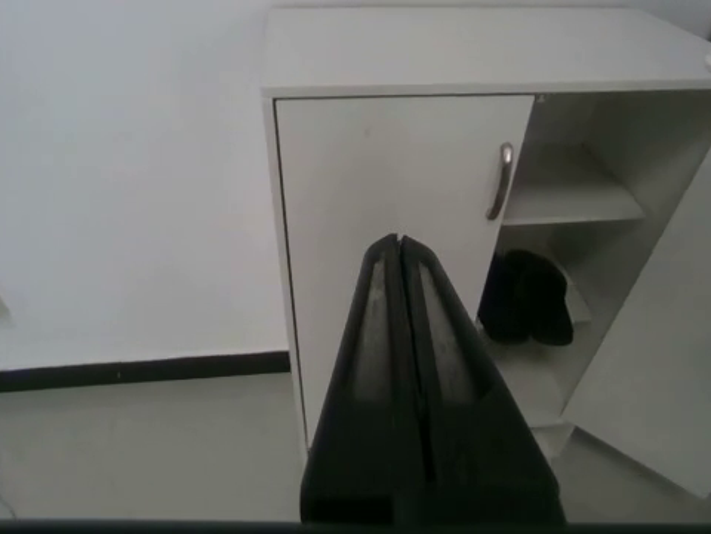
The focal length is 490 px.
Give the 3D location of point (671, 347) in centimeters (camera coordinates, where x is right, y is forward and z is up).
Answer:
(47.5, 71.6, -12.2)

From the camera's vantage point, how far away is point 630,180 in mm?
726

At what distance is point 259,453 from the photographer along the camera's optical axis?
1.024m

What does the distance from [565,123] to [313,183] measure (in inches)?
21.77

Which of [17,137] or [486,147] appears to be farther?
[17,137]

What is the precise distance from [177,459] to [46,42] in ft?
2.593

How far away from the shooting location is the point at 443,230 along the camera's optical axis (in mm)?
566

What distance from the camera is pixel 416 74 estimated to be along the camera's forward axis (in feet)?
1.502

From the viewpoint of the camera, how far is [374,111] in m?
0.457

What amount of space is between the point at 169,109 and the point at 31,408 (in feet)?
2.569

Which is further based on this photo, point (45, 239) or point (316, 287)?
point (45, 239)

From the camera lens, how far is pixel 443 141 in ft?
1.605

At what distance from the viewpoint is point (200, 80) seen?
0.713 meters

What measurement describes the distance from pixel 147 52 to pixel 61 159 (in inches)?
9.15

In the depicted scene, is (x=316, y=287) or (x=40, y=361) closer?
(x=316, y=287)

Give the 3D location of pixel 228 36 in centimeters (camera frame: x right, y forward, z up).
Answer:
(-17.7, 68.0, 32.2)

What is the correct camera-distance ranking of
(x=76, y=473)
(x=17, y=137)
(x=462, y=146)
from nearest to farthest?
(x=462, y=146), (x=17, y=137), (x=76, y=473)

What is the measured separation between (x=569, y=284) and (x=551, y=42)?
47.9cm

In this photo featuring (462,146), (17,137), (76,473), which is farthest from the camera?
(76,473)

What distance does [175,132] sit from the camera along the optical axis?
758 mm

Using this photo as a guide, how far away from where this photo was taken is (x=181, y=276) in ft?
3.102

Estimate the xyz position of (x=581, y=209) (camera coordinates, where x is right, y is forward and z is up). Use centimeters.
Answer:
(32.4, 68.9, 8.1)

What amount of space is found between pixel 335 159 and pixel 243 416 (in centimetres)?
77.8
